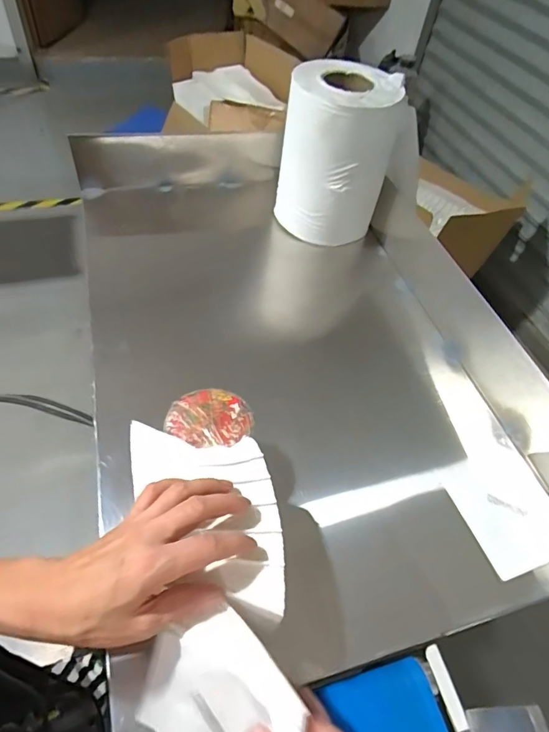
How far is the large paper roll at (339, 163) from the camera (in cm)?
74.9
